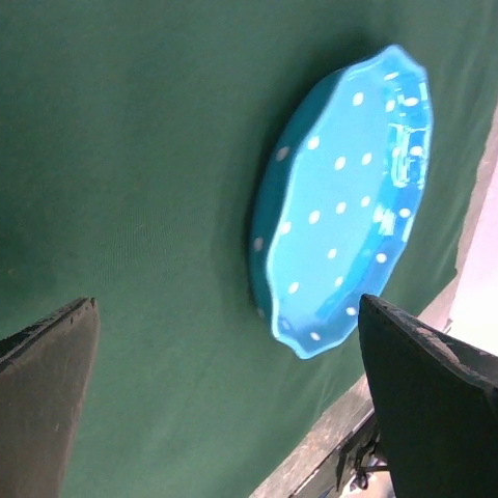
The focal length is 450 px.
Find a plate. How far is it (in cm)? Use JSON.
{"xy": [339, 196], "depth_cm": 28.5}
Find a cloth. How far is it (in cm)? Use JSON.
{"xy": [31, 139], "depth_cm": 13.6}
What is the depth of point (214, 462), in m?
0.290
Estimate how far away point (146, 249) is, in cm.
18.7
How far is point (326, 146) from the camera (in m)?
0.252
